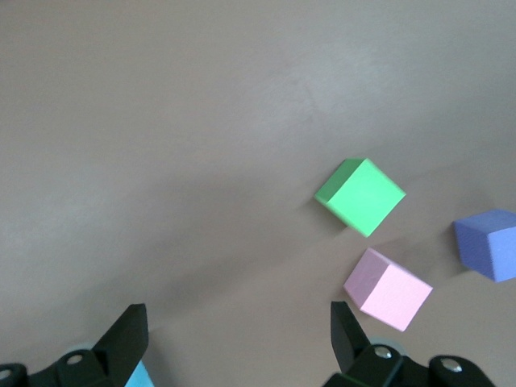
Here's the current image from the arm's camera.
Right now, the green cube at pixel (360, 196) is 21.3 centimeters from the gripper tips.
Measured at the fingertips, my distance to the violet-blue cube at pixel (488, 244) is 32.2 centimeters.
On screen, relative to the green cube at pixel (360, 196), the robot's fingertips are lower.
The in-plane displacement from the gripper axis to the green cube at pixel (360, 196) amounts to 12.0 centimeters to the right and 3.8 centimeters up.
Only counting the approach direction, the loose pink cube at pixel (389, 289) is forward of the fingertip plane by 17.1 centimeters.
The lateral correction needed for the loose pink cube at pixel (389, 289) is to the right.
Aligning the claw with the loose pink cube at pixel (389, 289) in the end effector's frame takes 15.5 centimeters to the right and 6.5 centimeters down.
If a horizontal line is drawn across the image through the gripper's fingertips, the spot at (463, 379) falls below it.
